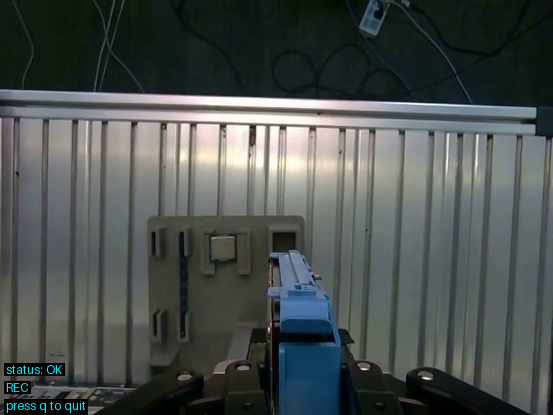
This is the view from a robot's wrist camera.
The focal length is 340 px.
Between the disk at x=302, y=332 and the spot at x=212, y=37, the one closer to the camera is the disk at x=302, y=332.
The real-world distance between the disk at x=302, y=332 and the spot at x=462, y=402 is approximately 5.2 centimetres.
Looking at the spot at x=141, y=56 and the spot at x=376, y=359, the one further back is the spot at x=141, y=56.
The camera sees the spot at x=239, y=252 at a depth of 44.6 centimetres.
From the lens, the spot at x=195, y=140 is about 46.1 centimetres away.
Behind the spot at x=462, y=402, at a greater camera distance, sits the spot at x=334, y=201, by 36.1 centimetres.
